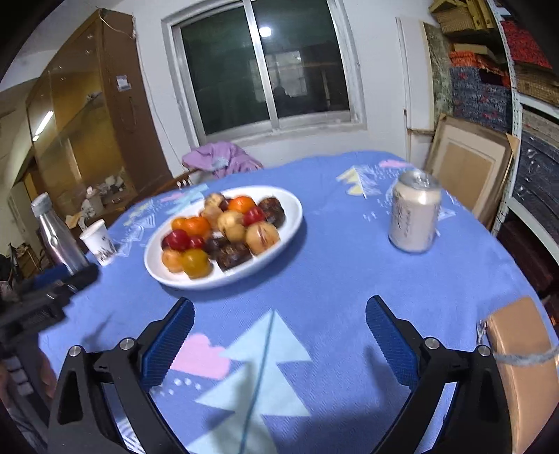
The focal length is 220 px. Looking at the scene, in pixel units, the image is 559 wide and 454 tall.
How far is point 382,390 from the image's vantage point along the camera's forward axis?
0.415ft

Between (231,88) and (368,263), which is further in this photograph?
(231,88)

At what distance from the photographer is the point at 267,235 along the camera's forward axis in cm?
26.5

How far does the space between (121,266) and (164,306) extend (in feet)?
0.651

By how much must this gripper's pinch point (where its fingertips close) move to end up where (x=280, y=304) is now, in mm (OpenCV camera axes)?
(-2, 35, 96)

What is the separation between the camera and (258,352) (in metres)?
0.181

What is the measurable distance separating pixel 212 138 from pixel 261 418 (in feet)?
5.282

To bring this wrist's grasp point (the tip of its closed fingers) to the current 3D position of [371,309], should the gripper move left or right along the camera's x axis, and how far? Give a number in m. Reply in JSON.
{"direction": "right", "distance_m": 0.048}

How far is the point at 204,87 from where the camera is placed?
3.882ft

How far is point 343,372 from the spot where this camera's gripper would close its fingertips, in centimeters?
9.4

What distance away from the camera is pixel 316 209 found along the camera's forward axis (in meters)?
0.365

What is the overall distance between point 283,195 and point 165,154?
54.38 inches

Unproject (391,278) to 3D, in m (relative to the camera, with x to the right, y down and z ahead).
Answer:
(0.125, 0.046, 0.219)

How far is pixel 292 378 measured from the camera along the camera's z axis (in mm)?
155

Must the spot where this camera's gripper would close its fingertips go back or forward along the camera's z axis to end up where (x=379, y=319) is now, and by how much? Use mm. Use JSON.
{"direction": "back", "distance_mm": 36}

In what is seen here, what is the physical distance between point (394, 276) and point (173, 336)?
0.744ft

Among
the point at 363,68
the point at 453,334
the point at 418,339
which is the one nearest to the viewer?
the point at 418,339

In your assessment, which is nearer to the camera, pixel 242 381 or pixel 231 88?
pixel 242 381

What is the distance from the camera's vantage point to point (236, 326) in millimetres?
210

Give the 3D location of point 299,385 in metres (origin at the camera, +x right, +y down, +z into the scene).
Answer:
(0.015, 0.122, 0.148)

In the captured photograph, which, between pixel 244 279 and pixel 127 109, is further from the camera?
pixel 127 109

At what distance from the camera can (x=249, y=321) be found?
0.213 m

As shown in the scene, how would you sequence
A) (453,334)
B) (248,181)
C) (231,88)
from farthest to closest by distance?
(231,88)
(248,181)
(453,334)

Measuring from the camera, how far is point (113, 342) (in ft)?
0.655

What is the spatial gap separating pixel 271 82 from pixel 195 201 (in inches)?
44.81

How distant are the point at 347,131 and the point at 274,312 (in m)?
1.315

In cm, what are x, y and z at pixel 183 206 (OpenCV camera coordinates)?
(-24.4, -8.0, 49.5)
